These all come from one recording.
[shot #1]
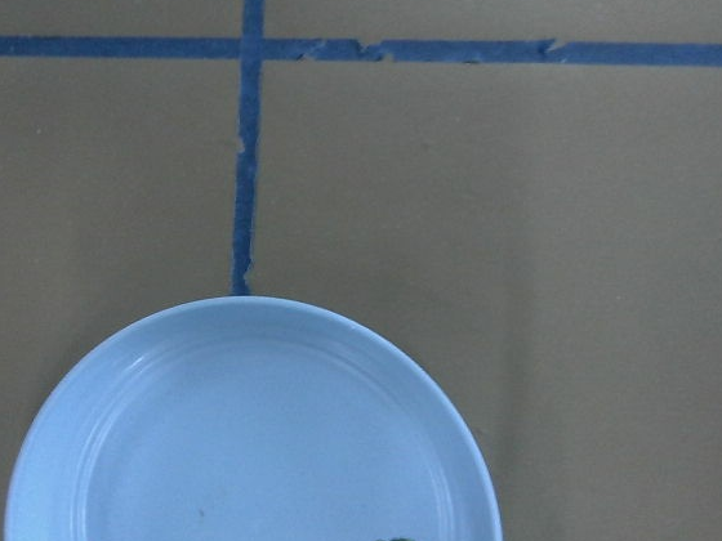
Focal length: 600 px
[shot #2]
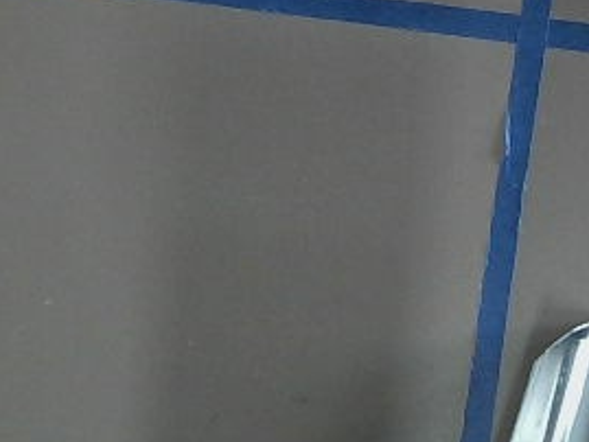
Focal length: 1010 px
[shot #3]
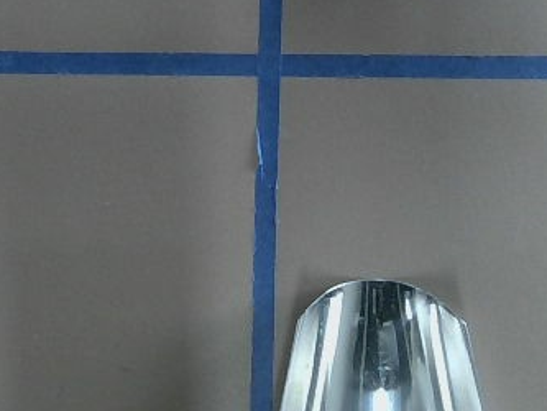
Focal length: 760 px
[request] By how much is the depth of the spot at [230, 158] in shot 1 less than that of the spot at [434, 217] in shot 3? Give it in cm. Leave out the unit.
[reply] 6.7
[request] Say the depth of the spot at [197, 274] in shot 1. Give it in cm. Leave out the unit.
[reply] 26.8
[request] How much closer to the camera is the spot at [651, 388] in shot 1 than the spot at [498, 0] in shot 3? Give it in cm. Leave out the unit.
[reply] 7.2
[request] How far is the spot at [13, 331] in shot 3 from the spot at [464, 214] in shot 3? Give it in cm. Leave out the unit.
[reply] 21.0
